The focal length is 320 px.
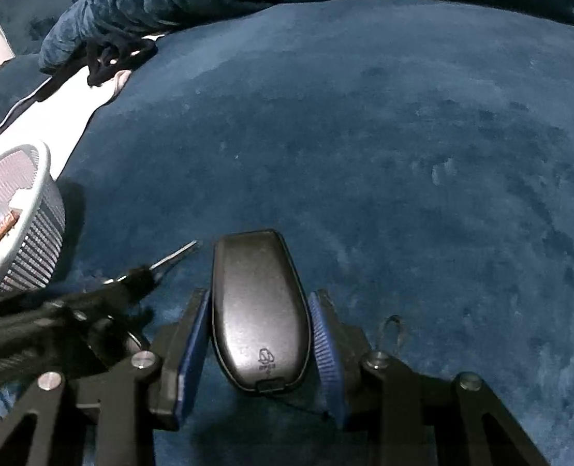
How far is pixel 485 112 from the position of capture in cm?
23.8

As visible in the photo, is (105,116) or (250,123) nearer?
(250,123)

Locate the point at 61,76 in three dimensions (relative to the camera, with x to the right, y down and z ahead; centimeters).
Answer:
(-58.8, -41.9, 60.6)

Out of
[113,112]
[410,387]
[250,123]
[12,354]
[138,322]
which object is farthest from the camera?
[113,112]

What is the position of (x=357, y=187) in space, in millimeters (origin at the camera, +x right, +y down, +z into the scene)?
(51, -32, 220)

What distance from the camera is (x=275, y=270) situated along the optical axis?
109mm

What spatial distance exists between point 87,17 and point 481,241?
0.92 meters

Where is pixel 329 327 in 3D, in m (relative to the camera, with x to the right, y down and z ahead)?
(0.013, 0.029, 0.093)

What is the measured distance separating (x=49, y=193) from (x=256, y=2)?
1.871 feet

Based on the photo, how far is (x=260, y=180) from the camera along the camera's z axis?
24.5cm

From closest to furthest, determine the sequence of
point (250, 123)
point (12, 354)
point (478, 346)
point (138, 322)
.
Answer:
point (12, 354), point (478, 346), point (138, 322), point (250, 123)

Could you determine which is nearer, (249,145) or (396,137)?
(396,137)

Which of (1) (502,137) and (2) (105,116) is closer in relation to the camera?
(1) (502,137)

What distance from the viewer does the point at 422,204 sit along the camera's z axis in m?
0.20

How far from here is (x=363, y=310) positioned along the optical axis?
0.17m

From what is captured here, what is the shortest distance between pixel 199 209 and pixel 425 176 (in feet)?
0.57

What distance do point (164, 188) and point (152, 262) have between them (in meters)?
0.08

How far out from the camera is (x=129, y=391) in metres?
0.06

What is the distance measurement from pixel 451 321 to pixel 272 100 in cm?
26.7

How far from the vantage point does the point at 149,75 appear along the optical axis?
468mm

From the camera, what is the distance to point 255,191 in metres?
0.24

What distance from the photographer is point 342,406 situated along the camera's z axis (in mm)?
68

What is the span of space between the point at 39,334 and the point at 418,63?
16.32 inches
